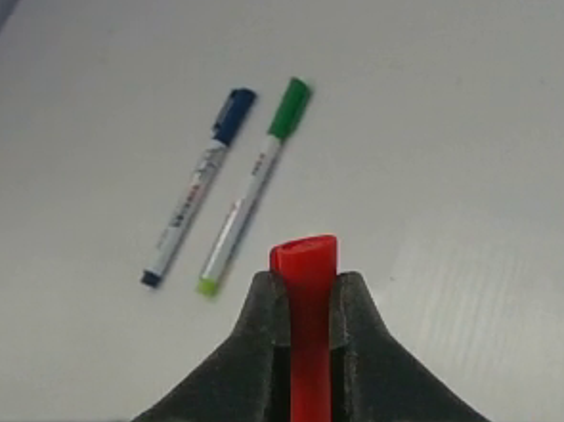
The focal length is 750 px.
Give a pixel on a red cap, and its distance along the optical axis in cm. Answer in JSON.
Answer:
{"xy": [306, 295], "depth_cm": 13.0}

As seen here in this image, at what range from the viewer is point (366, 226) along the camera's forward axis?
0.382 meters

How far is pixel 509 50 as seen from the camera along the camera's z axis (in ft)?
1.262

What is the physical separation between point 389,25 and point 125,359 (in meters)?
0.251

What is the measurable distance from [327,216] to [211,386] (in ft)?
1.023

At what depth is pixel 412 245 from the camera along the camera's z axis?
35.8cm

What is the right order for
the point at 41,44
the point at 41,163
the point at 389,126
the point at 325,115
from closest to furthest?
the point at 389,126 → the point at 325,115 → the point at 41,163 → the point at 41,44

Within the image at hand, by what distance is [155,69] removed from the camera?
0.584 meters

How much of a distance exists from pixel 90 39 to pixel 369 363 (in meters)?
0.635

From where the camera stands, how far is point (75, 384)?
44.9 centimetres

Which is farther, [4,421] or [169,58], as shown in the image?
[169,58]

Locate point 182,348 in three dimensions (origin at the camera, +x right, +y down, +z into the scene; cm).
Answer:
(-5.4, 7.5, 41.3)

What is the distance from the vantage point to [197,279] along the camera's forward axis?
17.08 inches

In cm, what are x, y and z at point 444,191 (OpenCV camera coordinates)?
(7.9, -0.9, 36.3)

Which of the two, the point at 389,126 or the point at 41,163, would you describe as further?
the point at 41,163

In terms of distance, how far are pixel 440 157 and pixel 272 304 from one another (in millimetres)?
269

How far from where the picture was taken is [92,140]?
1.919 feet

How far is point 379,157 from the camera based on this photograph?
40.0cm
